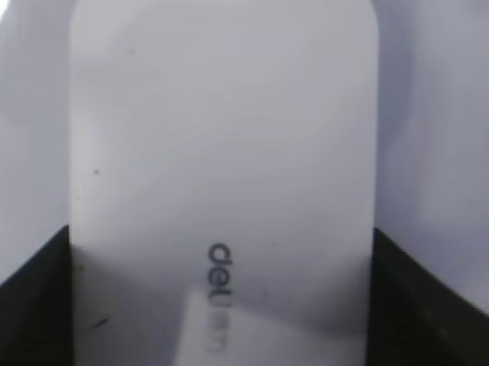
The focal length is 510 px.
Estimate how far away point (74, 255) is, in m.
0.102
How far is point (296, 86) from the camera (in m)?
0.099
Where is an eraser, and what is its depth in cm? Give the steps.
Position in the image: (223, 178)
Endpoints: (71, 188), (374, 188)
Size in the image = 374 - 71 = 303 px
True size ≈ 6.0 cm
Distance = focal length * true size / size in the image = 510 * 6.0 / 303 = 10.1 cm
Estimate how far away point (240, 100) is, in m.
0.099
